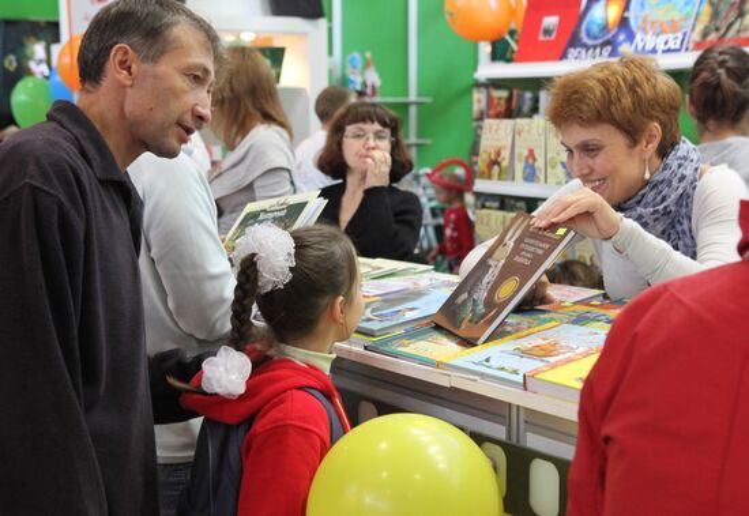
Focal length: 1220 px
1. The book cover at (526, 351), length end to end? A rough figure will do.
0.3 m
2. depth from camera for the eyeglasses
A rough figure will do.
3.2 m
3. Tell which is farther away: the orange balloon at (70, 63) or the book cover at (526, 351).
the orange balloon
